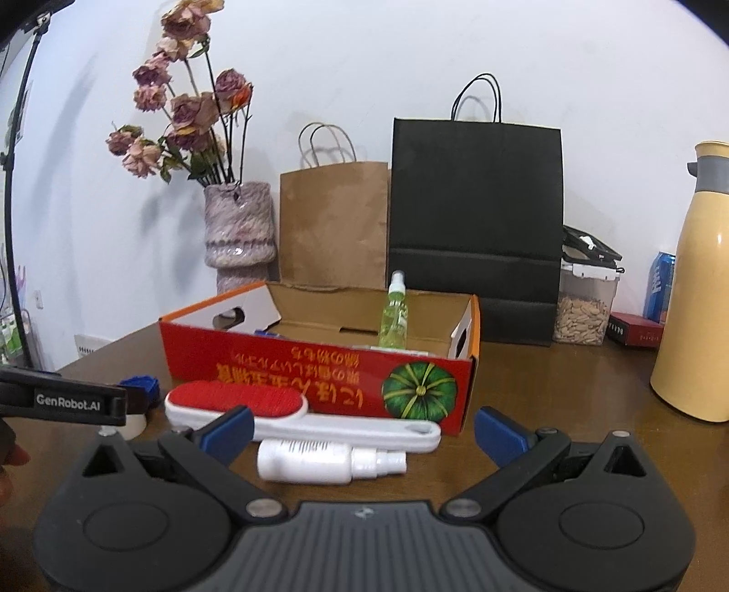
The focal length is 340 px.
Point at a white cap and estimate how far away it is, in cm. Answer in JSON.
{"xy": [370, 463], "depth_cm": 20.5}
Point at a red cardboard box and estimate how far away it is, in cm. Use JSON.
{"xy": [325, 329], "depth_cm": 51.9}
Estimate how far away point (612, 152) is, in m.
0.432
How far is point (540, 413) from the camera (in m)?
0.288
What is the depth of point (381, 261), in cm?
52.8
